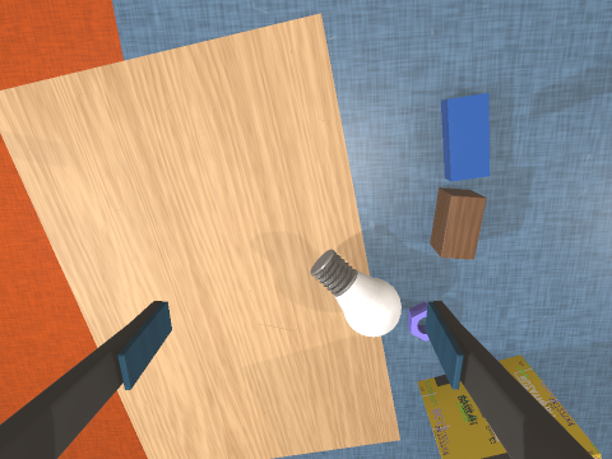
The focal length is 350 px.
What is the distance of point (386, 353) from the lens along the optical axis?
31.0 centimetres

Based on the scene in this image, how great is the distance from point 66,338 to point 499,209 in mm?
1229

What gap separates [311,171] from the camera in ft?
0.88

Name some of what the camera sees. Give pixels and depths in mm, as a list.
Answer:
- nut (413, 319): 283 mm
- bulb (358, 295): 254 mm
- block (457, 223): 240 mm

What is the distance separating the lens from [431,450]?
0.34m

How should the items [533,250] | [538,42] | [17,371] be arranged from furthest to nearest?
[17,371], [533,250], [538,42]

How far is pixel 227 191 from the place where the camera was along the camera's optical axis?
0.28m

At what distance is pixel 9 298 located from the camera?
3.476 feet

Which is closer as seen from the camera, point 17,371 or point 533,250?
point 533,250

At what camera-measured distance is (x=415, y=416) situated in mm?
327

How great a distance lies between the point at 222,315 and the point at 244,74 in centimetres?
19.4

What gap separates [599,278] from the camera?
27.5cm

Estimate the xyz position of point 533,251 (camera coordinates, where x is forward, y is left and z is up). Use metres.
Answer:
(0.273, -0.182, -0.018)

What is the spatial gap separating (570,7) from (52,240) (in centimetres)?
41.6

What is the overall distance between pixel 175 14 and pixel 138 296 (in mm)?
219

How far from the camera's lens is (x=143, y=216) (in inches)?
11.34

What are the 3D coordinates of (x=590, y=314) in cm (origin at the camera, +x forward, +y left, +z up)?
(28.5, -24.0, -7.1)

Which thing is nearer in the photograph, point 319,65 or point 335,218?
point 319,65
